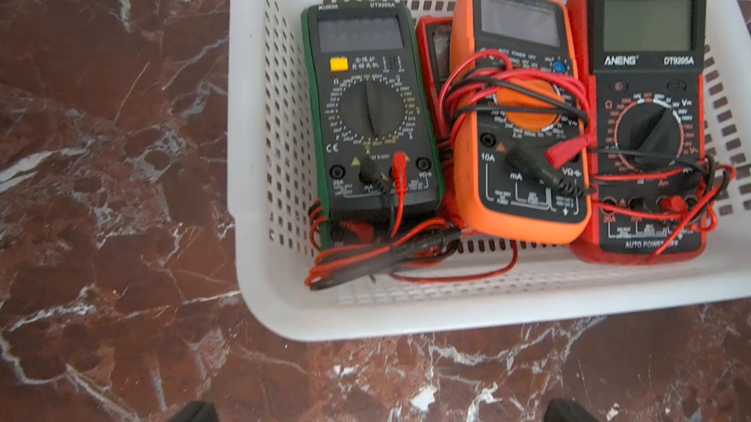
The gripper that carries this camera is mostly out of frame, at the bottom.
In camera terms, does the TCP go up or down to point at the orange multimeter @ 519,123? up
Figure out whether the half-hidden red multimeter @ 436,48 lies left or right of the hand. right
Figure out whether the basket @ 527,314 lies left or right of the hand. right
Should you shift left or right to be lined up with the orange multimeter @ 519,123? right
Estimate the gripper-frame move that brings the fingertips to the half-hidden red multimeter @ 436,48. right 0.045 m, up 0.082 m, forward 0.241 m
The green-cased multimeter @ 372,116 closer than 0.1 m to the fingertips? no
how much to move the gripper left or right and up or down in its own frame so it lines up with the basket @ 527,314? right 0.079 m, down 0.035 m
